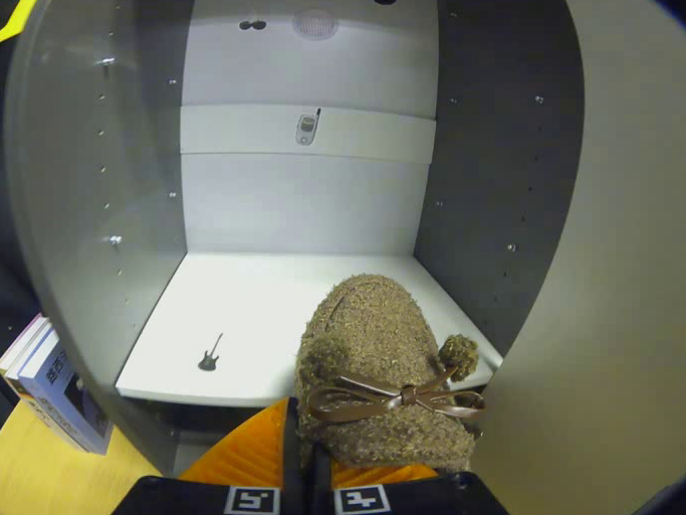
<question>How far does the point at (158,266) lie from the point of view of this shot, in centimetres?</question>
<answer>Roughly 31.6 cm</answer>
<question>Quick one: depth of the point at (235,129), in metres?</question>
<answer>Roughly 0.380 m</answer>
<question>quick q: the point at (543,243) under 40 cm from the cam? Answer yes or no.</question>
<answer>Yes</answer>
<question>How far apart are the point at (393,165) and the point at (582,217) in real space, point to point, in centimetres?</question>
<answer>Roughly 29.6 cm</answer>
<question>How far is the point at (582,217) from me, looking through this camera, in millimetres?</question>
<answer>Roughly 187 mm</answer>
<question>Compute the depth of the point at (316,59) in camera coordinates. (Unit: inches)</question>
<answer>Roughly 13.9 in</answer>
